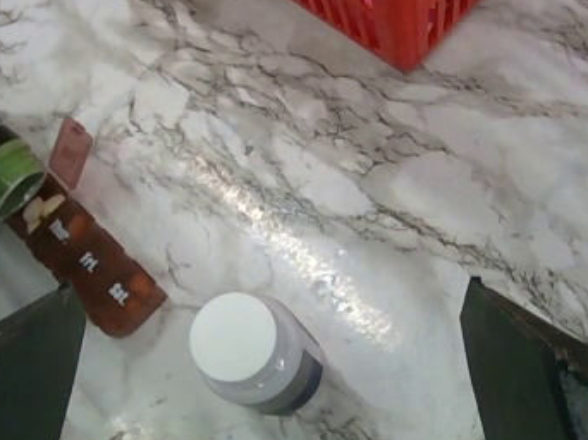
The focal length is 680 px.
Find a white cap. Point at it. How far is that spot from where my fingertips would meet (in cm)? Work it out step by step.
Where the fingertips would meet: pixel (269, 307), depth ≈ 14.9 cm
White cap: pixel (232, 336), depth ≈ 28.5 cm
Forward = object depth − fingertip depth = 28.5 − 14.9 = 13.6 cm
Right of the fingertips ≈ -2.1 cm
Down from the fingertips ≈ 3.0 cm
Distance = √(forward² + right² + down²) = √(13.6² + (-2.1)² + 3.0²) = 14.1 cm
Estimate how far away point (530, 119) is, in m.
0.39
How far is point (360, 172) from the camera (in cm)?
39.7
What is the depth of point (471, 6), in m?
0.41
